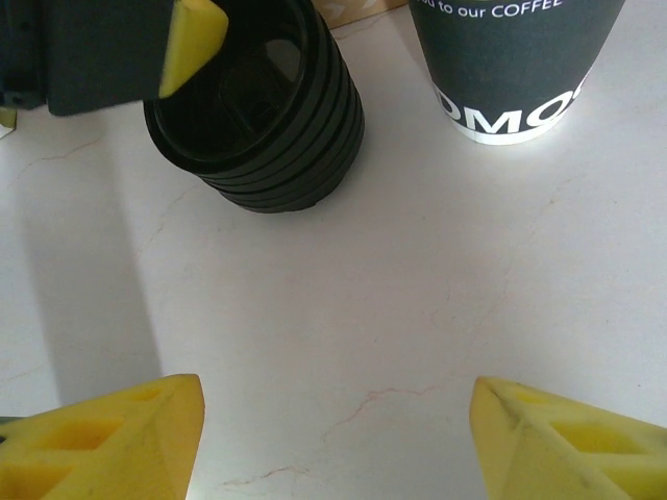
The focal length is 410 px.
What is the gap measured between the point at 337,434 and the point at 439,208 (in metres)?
0.114

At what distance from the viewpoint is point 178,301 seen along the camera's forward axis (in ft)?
0.760

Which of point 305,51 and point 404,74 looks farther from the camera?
point 404,74

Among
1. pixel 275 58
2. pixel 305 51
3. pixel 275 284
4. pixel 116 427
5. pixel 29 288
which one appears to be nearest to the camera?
pixel 116 427

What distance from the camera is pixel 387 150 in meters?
0.218

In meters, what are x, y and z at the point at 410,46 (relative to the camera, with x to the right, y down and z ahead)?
(0.045, -0.117, 0.234)

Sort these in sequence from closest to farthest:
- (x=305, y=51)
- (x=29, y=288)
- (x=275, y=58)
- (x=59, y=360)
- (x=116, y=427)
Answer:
1. (x=116, y=427)
2. (x=305, y=51)
3. (x=275, y=58)
4. (x=59, y=360)
5. (x=29, y=288)

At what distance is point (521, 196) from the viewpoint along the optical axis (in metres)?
0.186

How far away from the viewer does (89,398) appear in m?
0.235

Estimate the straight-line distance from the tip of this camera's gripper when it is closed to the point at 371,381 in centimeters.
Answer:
9.4

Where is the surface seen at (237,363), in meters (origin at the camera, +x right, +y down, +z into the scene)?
(-0.048, 0.057, 0.208)

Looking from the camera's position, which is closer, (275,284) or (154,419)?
(154,419)

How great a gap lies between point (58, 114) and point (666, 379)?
0.236 meters

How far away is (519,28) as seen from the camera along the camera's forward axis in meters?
0.124

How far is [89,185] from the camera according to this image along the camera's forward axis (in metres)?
0.290

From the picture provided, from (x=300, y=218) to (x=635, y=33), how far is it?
185 mm

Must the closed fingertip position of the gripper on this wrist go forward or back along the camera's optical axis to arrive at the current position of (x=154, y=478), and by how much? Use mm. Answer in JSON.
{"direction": "back", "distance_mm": 22}

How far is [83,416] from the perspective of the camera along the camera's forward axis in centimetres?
7.2

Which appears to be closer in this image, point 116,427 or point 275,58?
point 116,427

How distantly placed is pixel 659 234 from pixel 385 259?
11.2 cm

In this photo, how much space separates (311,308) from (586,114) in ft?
0.521

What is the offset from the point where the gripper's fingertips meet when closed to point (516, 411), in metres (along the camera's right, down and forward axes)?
(0.032, -0.004, -0.021)

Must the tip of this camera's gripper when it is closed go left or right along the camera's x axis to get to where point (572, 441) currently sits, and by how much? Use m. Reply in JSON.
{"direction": "right", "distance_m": 0.041}

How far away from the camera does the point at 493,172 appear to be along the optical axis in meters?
0.194

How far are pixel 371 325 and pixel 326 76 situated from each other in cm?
11.0

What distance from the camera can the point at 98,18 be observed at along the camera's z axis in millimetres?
121

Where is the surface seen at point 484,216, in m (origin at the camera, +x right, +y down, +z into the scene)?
(0.071, -0.016, 0.189)
